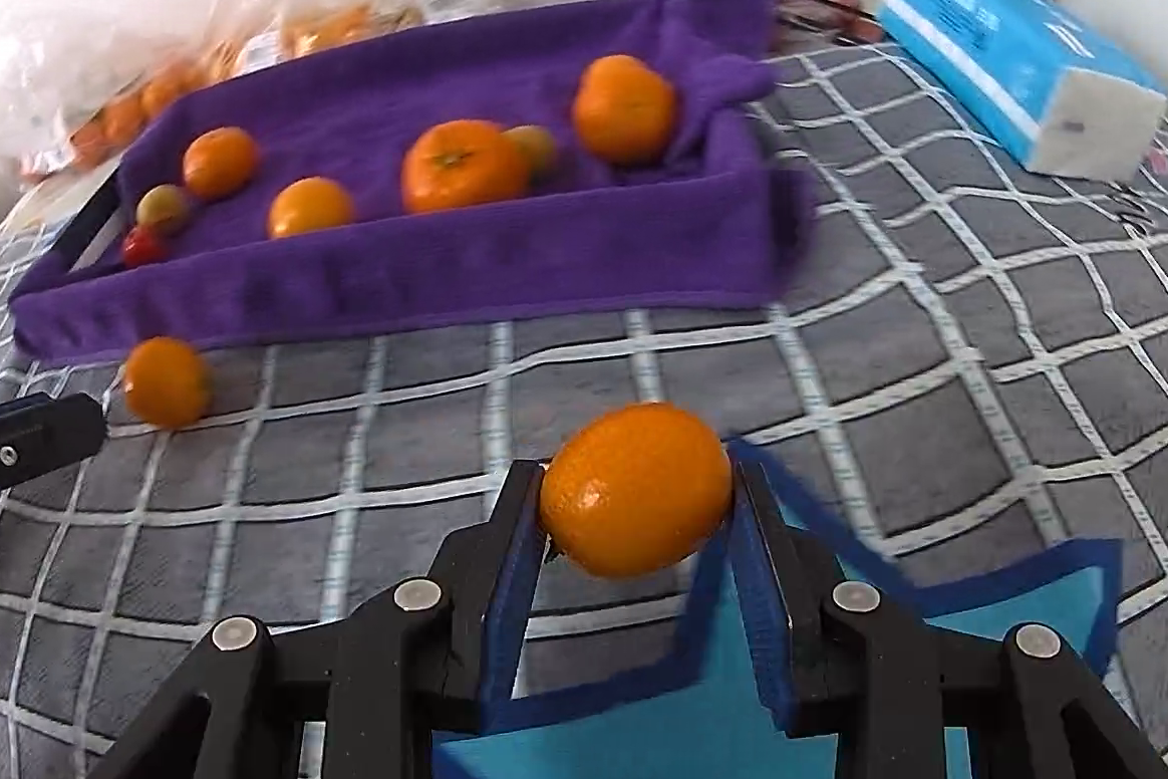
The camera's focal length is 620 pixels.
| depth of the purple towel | 0.17 metres. |
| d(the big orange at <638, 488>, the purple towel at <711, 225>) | 0.09 metres. |
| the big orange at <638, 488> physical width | 0.03 metres. |
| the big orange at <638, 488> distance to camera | 0.10 metres. |
